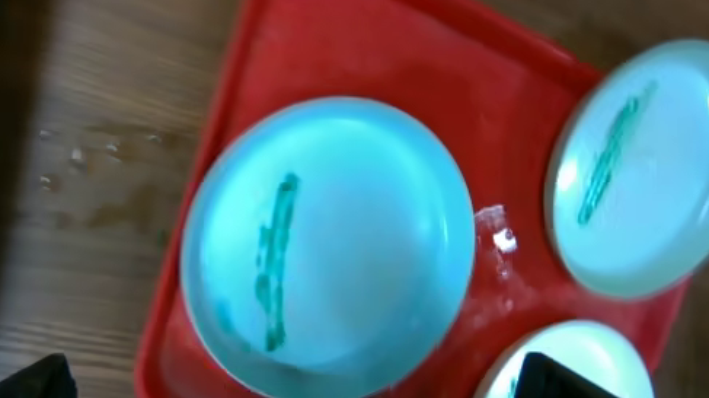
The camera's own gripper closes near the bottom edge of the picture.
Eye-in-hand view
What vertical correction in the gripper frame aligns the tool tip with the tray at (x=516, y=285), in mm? Down by 128 millimeters.
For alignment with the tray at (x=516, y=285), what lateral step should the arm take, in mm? Right by 161 millimeters.
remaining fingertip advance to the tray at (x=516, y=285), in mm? Approximately 218 millimeters.
